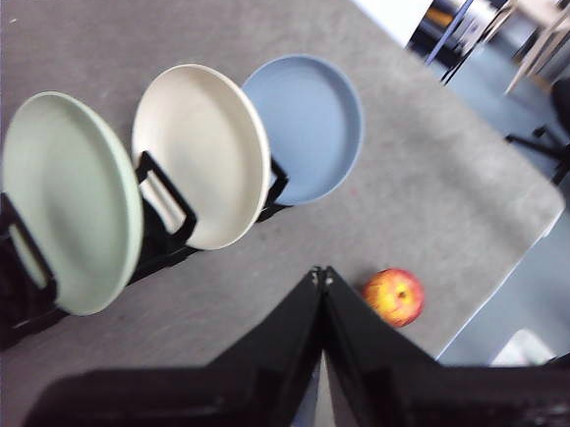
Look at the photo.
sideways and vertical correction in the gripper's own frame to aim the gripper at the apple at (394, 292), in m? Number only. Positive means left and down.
(-0.090, 0.238)
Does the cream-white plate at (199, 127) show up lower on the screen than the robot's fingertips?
no
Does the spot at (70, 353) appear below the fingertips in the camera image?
yes
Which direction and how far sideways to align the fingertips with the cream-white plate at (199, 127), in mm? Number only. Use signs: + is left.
137
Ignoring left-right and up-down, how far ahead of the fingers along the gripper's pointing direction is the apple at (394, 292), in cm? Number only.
35.9
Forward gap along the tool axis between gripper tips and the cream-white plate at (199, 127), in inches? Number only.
15.0
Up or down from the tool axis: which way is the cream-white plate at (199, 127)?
down
